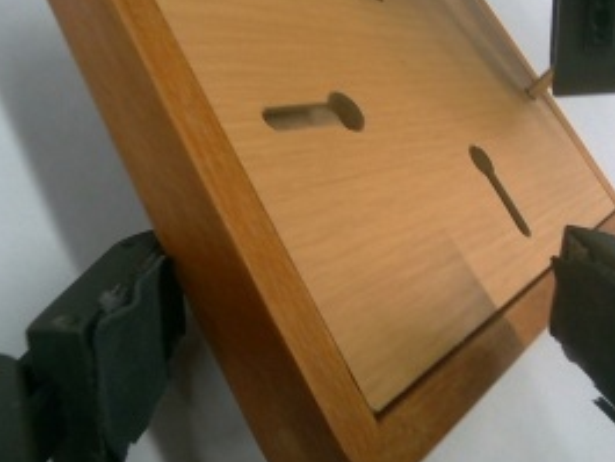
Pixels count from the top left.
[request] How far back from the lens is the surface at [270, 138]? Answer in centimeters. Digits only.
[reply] 8.0
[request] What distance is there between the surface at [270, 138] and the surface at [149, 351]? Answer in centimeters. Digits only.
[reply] 3.7
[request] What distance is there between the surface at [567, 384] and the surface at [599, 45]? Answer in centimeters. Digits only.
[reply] 10.5
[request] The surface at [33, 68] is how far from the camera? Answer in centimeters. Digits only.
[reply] 11.7
